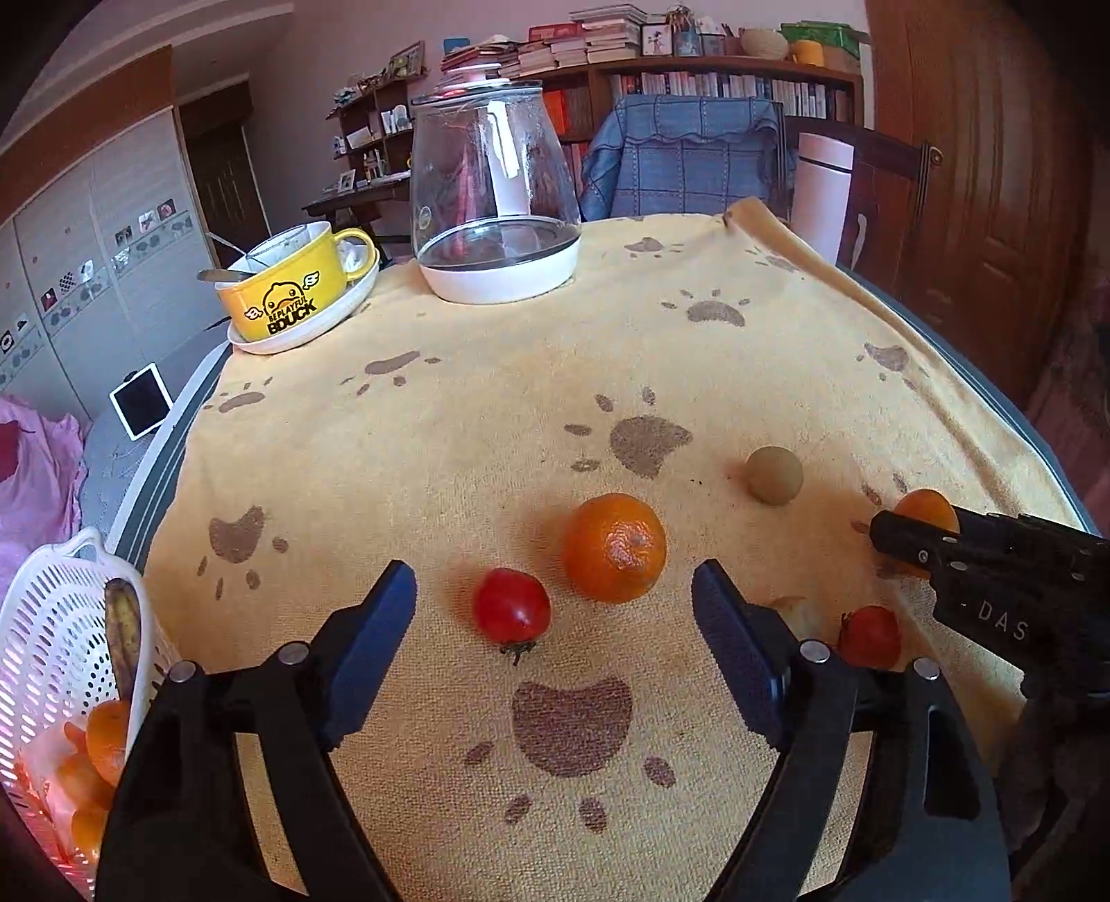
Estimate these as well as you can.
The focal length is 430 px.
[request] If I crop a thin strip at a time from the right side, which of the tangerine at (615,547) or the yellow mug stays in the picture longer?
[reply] The yellow mug
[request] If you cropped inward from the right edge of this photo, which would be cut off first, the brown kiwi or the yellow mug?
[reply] The brown kiwi
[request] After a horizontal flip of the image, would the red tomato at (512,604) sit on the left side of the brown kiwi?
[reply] No
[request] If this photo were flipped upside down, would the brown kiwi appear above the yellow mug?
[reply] Yes
